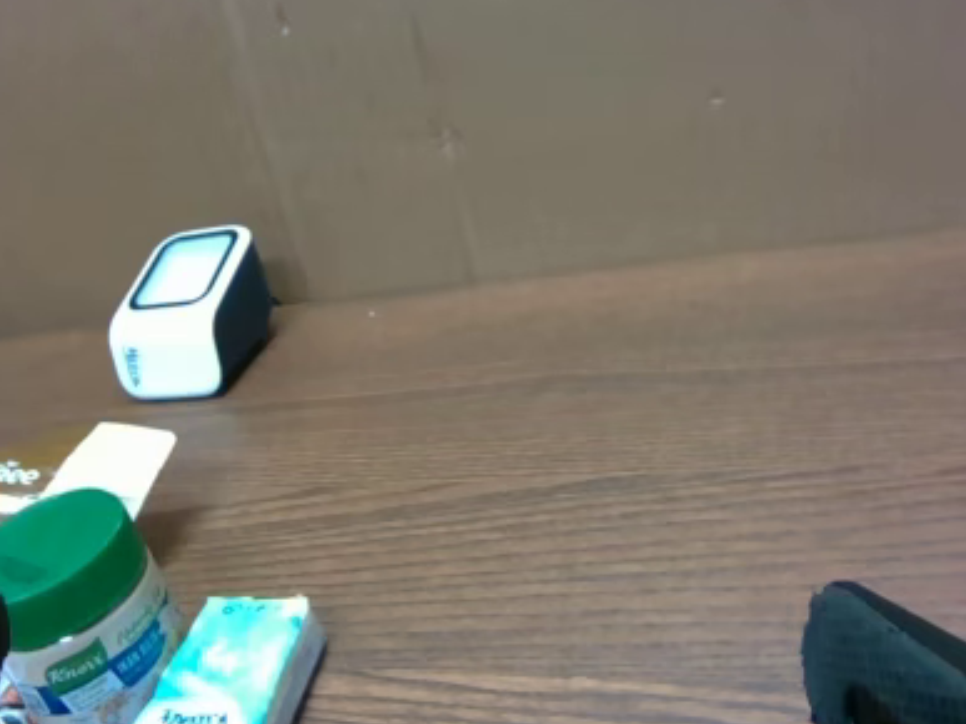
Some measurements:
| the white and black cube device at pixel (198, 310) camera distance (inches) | 22.4 |
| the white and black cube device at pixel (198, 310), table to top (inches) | 3.4 |
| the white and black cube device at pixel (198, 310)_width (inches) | 4.7 |
